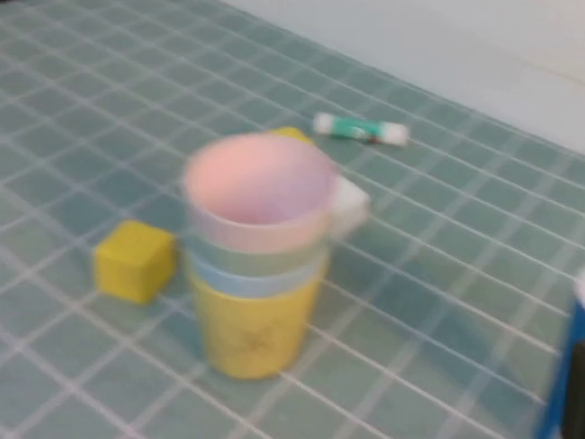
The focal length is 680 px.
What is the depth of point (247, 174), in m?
0.38
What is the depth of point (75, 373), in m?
0.40
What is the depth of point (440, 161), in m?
0.60
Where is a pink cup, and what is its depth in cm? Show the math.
Pixel: (257, 188)
Endpoints: (185, 193), (331, 193)
Apparent size = 331 − 185 = 146 px
Real size ≈ 7.4 cm
Depth = focal length × real size / apparent size = 680 × 7.4 / 146 = 34.5 cm
